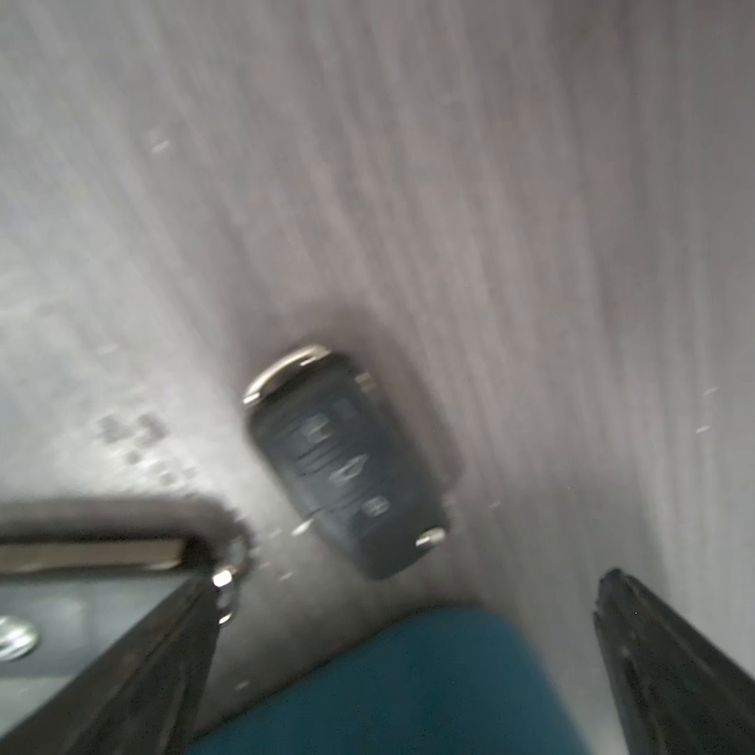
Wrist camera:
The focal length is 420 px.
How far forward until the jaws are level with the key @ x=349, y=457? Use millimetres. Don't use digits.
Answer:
twenty-five millimetres
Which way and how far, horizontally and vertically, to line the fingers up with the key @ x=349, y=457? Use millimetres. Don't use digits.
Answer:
thirteen millimetres to the left, then nineteen millimetres up
